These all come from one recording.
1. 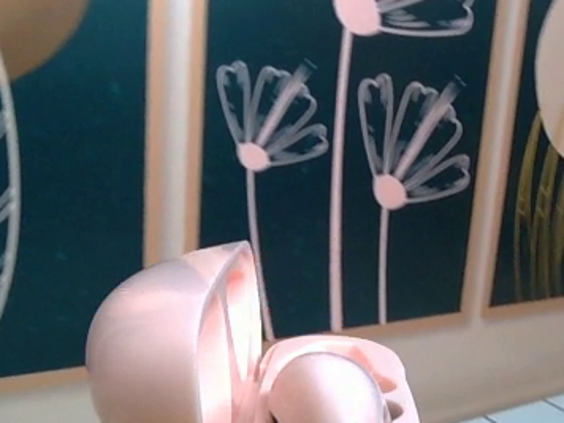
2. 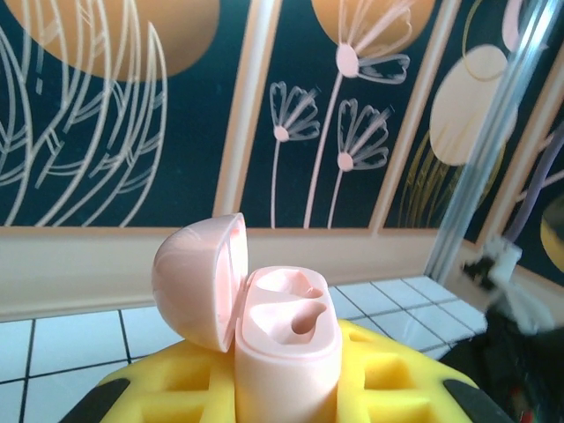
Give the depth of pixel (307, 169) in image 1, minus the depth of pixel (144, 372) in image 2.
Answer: 490 millimetres
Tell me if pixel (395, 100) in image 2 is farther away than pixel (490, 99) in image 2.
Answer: no
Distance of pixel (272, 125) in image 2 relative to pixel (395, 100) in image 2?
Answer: around 258 millimetres
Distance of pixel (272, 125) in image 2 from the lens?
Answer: around 541 millimetres
